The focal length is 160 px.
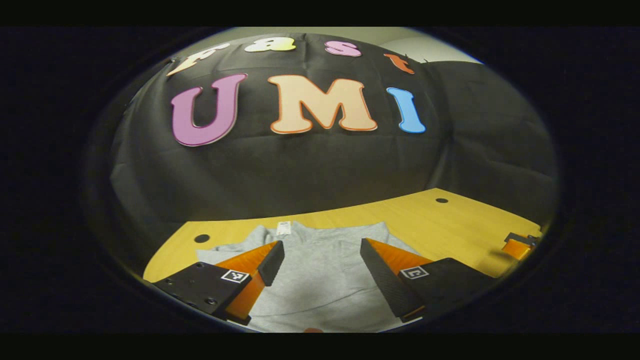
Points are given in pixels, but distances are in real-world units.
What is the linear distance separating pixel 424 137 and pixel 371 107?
0.961 feet

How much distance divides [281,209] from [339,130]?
14.70 inches

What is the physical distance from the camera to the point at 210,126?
0.38 m

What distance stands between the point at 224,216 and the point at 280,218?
0.21 m

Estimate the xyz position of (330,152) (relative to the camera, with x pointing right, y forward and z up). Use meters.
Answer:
(0.037, 0.534, 0.120)

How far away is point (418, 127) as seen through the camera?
1.850ft

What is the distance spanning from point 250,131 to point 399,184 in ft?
1.99

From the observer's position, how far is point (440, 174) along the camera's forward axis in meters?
0.63

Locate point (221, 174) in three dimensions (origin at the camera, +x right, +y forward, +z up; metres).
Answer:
(-0.319, 0.445, 0.033)

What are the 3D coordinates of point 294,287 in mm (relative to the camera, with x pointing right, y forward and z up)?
(-42, 213, -198)

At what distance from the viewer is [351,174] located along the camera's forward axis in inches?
22.50

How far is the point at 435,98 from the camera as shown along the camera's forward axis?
0.54 meters

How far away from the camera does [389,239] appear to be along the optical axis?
35.8cm

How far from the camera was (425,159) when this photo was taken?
0.61 m

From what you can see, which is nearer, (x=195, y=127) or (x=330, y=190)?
(x=195, y=127)

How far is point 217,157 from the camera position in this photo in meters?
0.43

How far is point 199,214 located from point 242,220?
17.6 cm

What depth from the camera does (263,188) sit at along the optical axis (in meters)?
0.51

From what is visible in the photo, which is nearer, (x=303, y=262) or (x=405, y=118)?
(x=303, y=262)

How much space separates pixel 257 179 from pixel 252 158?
7.9cm
